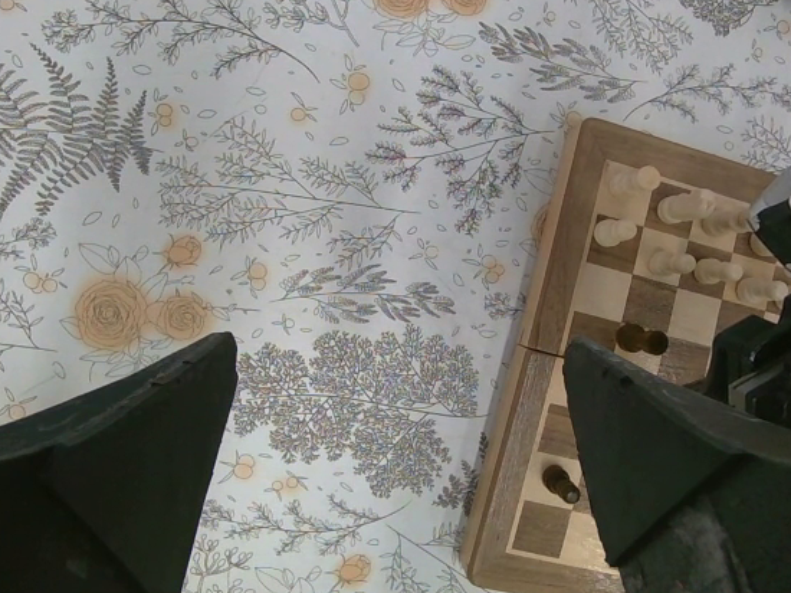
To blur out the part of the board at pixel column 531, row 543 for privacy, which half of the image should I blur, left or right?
right

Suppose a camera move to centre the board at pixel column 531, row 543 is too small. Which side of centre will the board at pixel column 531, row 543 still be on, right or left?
right

